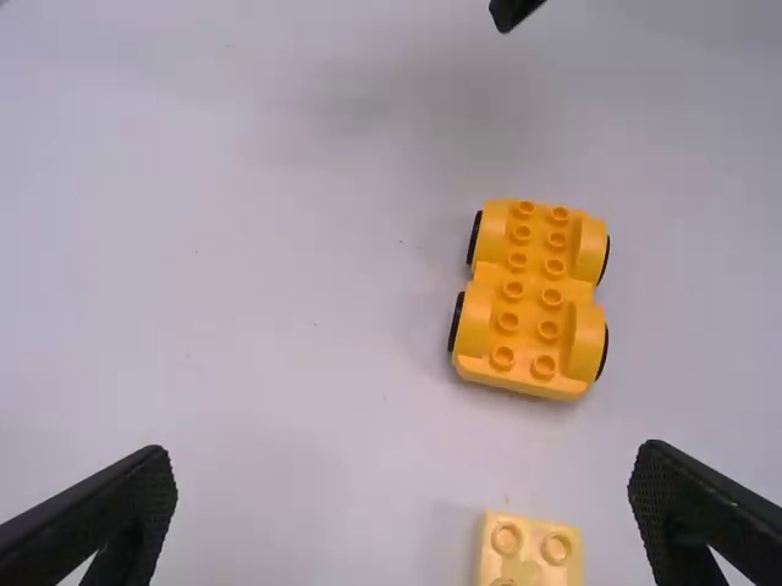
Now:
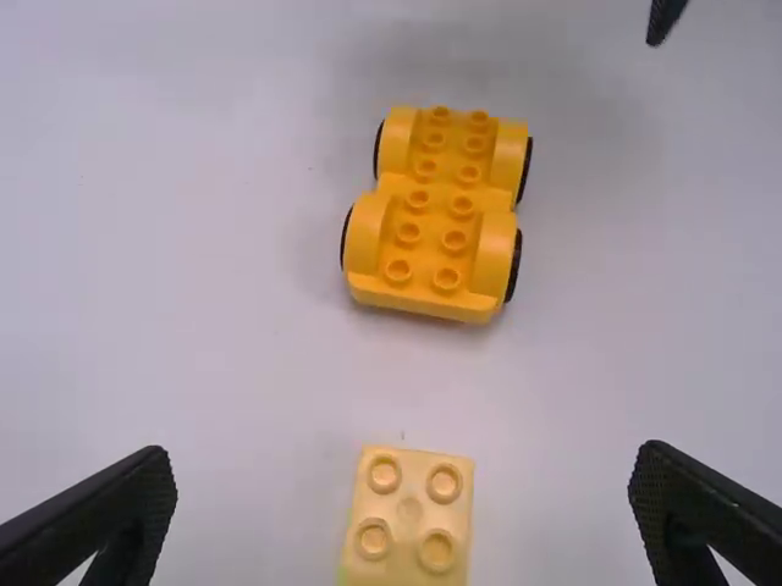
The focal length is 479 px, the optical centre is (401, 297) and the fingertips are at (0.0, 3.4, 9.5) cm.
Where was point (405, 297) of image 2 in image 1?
[508, 379]
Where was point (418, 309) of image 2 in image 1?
[516, 388]
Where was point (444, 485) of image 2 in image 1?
[556, 549]
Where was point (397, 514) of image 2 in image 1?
[519, 573]
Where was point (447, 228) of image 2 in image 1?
[541, 318]
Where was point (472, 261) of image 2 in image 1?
[567, 350]
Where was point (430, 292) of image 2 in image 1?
[531, 376]
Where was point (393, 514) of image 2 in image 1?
[516, 573]
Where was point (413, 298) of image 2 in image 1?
[516, 380]
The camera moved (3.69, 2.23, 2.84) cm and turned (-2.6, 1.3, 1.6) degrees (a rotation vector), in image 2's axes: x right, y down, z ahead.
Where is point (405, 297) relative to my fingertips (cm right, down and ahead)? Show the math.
In image 1: (508, 379)
Lens distortion: small
Corrected for the turn = (508, 379) rotated by (2.6, -1.3, -1.6) degrees = (498, 354)
Parallax in x = 498 - 405 = 93 px
Pixels from centre = 498 - 401 = 97 px
Depth = (focal length · move right - pixels from centre · move ahead) / parallax = (479 · 3.69 - 97 · 2.84) / 93 = (1767.51 - 275.48) / 93 = 1492.03 / 93 = 16.0 cm
Right of the camera = (x - centre x) · depth / focal length = (405 - 401) · 16.0 / 479 = 0.1 cm
Down from the camera = (y - centre y) · depth / focal length = (297 - 297) · 16.0 / 479 = 0.0 cm
From the fingertips = (right, down, depth) - fingertips = (0.1, 0.0, 16.0) - (0.0, 3.4, 9.5) = (0.1, -3.4, 6.5) cm
If I closed now, would that point be between the fingertips? no
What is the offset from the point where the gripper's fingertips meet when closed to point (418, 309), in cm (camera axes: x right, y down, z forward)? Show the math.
In image 1: (516, 388)
Lens distortion: small
Corrected for the turn = (516, 388) rotated by (2.6, -1.3, -1.6) degrees = (506, 362)
Parallax in x = 506 - 418 = 88 px
Pixels from centre = 506 - 401 = 105 px
Depth = (focal length · move right - pixels from centre · move ahead) / parallax = (479 · 3.69 - 105 · 2.84) / 88 = (1767.51 - 298.2) / 88 = 1469.31 / 88 = 16.7 cm
Right of the camera = (x - centre x) · depth / focal length = (418 - 401) · 16.7 / 479 = 0.6 cm
Down from the camera = (y - centre y) · depth / focal length = (309 - 297) · 16.7 / 479 = 0.4 cm
From the fingertips = (right, down, depth) - fingertips = (0.6, 0.4, 16.7) - (0.0, 3.4, 9.5) = (0.6, -3.0, 7.2) cm
If I closed now, would that point be between the fingertips? no
